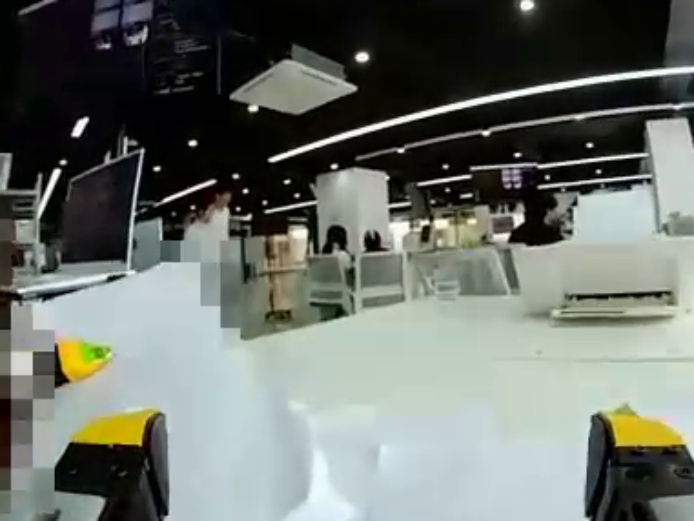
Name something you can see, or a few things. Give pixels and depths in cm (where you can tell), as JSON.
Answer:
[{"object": "curved white sheet", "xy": [204, 405]}, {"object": "white printer", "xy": [611, 277], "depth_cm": 63.4}]

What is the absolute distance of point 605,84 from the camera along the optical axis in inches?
137.45

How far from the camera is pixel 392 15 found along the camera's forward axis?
8.821ft

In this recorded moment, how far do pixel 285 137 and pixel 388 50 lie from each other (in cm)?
235.3

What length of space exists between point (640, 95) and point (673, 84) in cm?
55.0

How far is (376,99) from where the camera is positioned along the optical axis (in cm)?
431.7

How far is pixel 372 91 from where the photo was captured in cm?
410.2

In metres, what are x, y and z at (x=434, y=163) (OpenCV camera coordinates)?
(1.277, -1.435, 5.435)

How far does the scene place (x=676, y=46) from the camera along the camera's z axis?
88.53 inches

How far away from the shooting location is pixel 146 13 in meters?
0.64

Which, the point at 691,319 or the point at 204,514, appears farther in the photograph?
the point at 691,319

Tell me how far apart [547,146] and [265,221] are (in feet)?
14.51

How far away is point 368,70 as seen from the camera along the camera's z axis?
361.9 centimetres

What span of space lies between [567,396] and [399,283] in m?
2.80

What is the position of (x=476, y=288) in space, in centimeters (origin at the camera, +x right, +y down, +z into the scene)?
(40.4, 9.1, 115.7)

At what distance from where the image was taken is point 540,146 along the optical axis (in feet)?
17.02

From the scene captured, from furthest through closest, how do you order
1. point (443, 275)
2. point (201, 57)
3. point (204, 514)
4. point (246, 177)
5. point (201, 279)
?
point (246, 177) > point (443, 275) > point (201, 57) > point (201, 279) > point (204, 514)

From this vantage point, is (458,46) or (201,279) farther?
(458,46)
